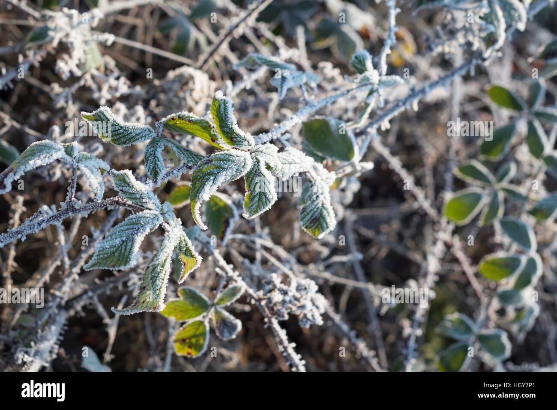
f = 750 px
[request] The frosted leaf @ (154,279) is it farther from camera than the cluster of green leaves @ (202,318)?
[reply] no
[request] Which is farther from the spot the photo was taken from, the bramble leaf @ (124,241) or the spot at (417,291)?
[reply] the spot at (417,291)
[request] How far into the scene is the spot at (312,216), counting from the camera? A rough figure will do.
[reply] 17 inches
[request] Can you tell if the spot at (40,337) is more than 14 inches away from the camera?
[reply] yes
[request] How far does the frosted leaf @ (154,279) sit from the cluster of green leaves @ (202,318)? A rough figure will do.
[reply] 5 inches
